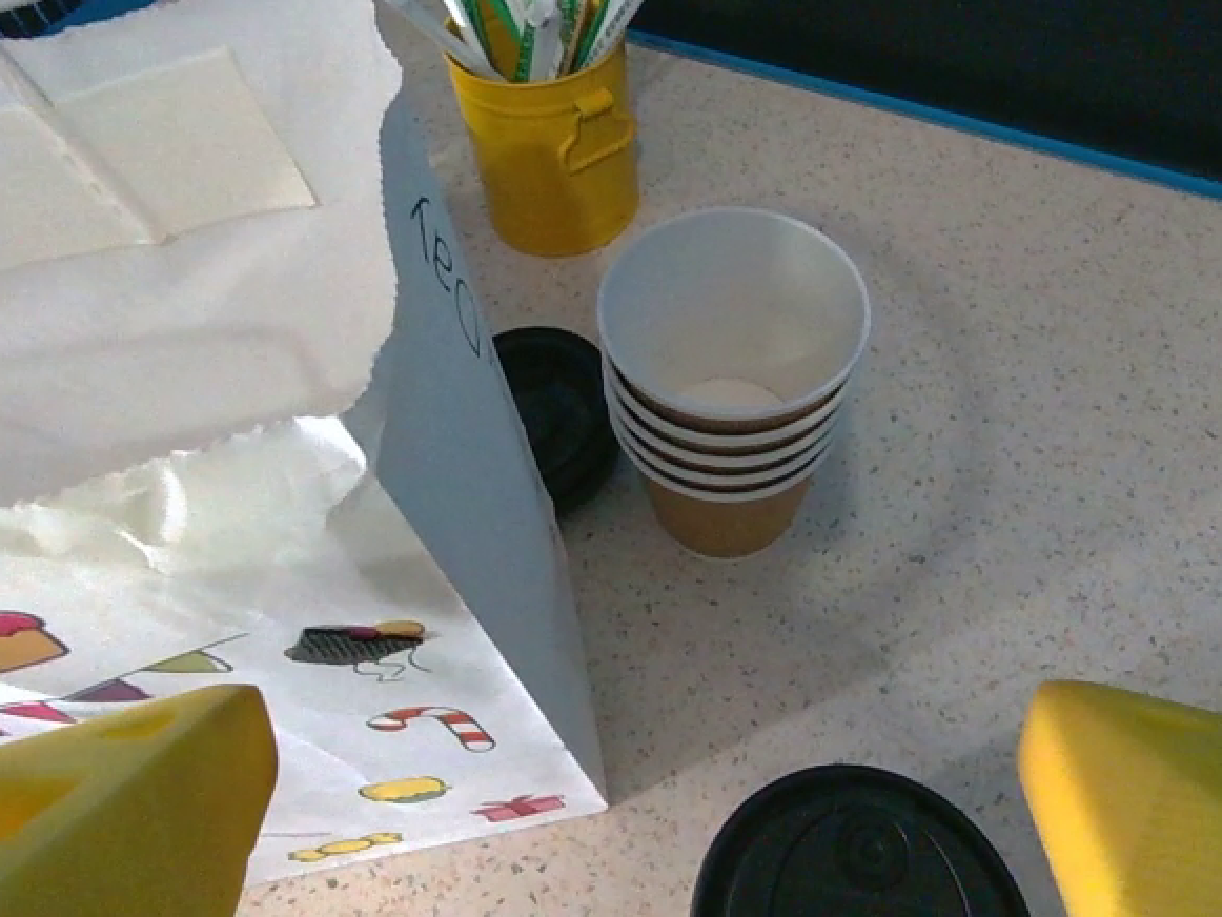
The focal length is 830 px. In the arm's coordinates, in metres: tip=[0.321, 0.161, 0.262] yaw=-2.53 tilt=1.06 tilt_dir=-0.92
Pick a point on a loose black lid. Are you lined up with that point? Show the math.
Loose black lid: at (556, 413)
Spot straight below the gripper: (688, 904)
Error right in the picture ≈ -0.053 m
Error up in the picture ≈ 0.198 m
Picture right, in the arm's axes = (cos(yaw), sin(yaw)) = (cos(-2.53), sin(-2.53)) = (-0.819, -0.574)
Picture up, in the arm's axes = (-sin(yaw), cos(yaw)) = (0.574, -0.819)
Move = error right × picture right + error up × picture up = -0.053 × (-0.819, -0.574) + 0.198 × (0.574, -0.819) = (0.157, -0.132) m
Goal = tip + move = (0.321, 0.161) + (0.157, -0.132) = (0.478, 0.029) m
Length of the move = √(0.157² + (-0.132)²) = 0.205 m
Lined up (within 0.02 m)? 0.205 ≥ 0.02, so no
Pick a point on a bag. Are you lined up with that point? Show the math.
Bag: at (167, 226)
Spot straight below the gripper: (688, 904)
Error right in the picture ≈ -0.115 m
Error up in the picture ≈ 0.126 m
Picture right, in the arm's axes = (cos(yaw), sin(yaw)) = (cos(-2.53), sin(-2.53)) = (-0.819, -0.574)
Picture up, in the arm's axes = (-sin(yaw), cos(yaw)) = (0.574, -0.819)
Move = error right × picture right + error up × picture up = -0.115 × (-0.819, -0.574) + 0.126 × (0.574, -0.819) = (0.167, -0.037) m
Goal = tip + move = (0.321, 0.161) + (0.167, -0.037) = (0.488, 0.124) m
Length of the move = √(0.167² + (-0.037)²) = 0.171 m
Lined up (within 0.02 m)? 0.171 ≥ 0.02, so no
